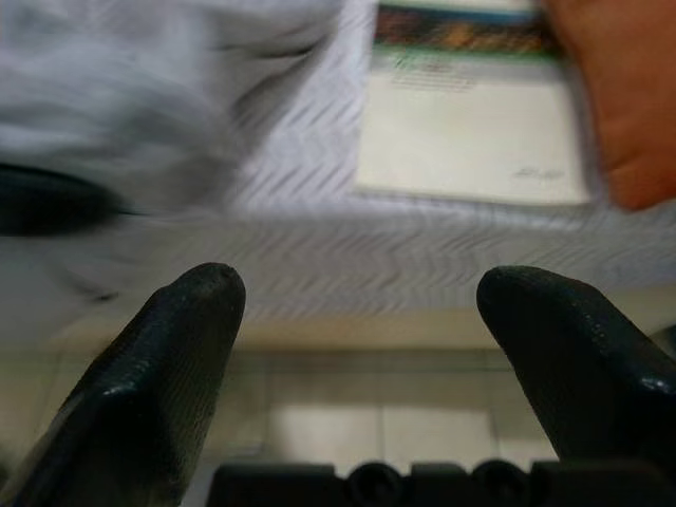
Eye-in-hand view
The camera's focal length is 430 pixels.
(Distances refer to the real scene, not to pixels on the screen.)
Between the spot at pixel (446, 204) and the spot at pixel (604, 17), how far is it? approx. 21.8 cm
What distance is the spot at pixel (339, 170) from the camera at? approx. 37.7 cm
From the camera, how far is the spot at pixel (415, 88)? approx. 41.9 cm
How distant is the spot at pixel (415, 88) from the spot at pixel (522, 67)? approx. 11.5 cm
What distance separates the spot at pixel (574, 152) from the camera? approx. 38.9 cm
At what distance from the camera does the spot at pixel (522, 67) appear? approx. 43.4 cm
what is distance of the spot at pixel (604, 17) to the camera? approx. 37.9 cm
